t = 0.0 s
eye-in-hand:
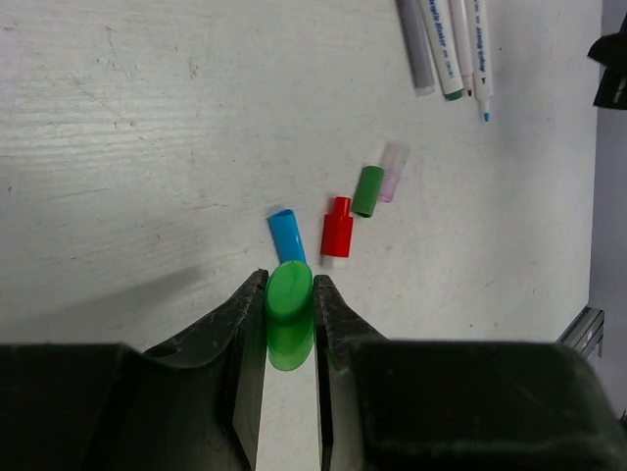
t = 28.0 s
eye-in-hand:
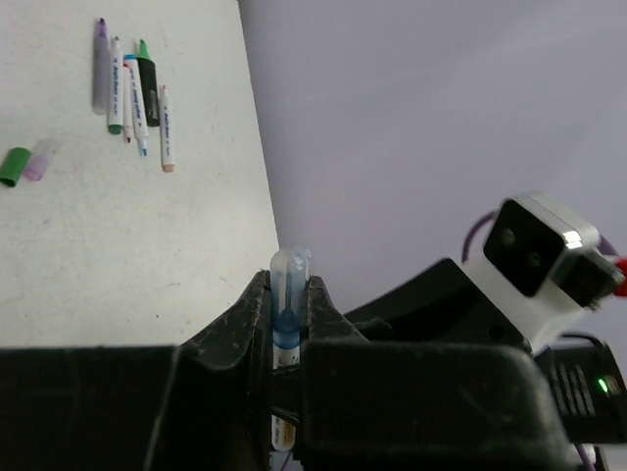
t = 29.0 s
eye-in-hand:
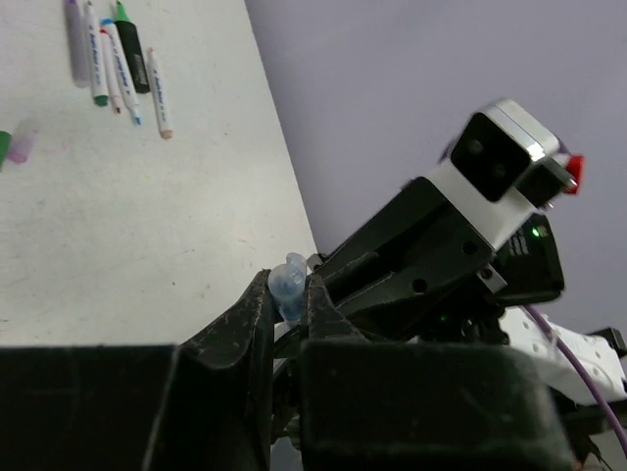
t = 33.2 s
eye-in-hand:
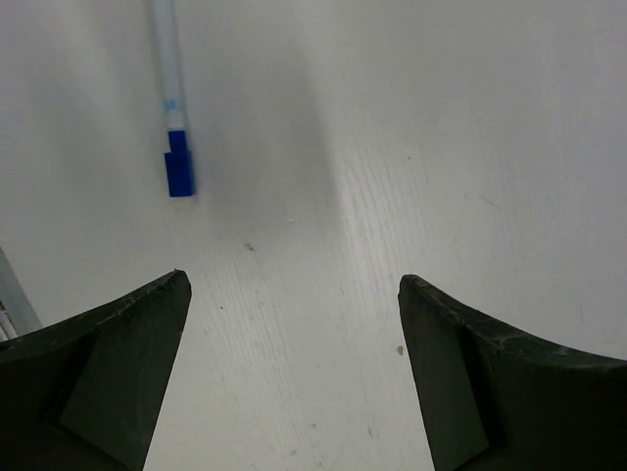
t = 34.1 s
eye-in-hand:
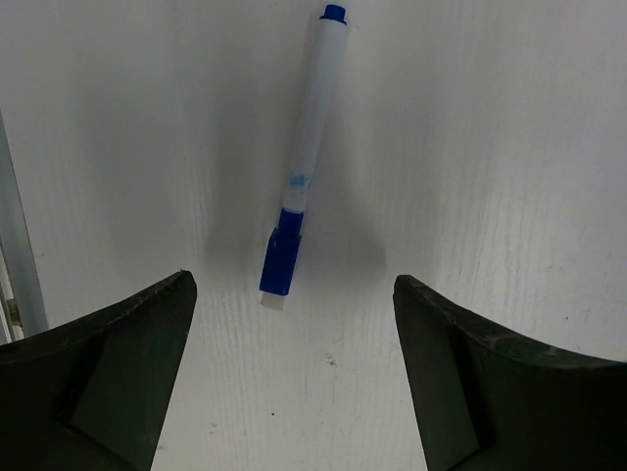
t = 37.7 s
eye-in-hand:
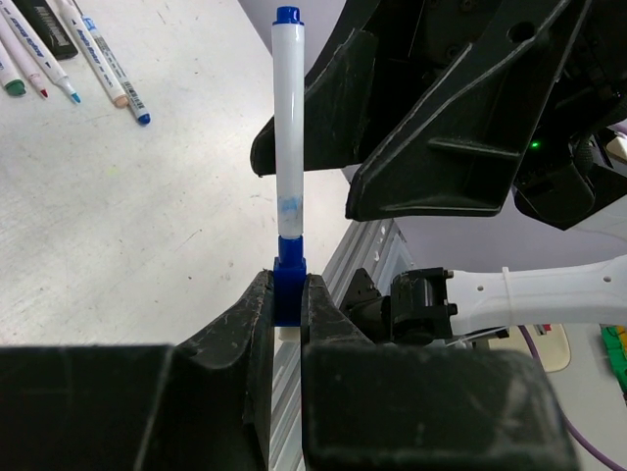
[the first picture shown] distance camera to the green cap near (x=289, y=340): 0.11 metres
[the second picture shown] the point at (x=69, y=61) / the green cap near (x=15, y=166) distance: 0.13 metres
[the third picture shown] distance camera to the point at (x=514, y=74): 0.63 metres
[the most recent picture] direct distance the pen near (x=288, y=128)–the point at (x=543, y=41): 0.09 metres
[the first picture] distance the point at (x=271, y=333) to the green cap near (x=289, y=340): 0.02 metres
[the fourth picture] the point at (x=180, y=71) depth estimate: 0.20 metres
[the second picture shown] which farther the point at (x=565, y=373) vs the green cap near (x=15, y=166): The green cap near (x=15, y=166)
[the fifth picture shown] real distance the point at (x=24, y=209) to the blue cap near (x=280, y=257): 0.11 metres
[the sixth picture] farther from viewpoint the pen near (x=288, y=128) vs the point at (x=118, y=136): The point at (x=118, y=136)
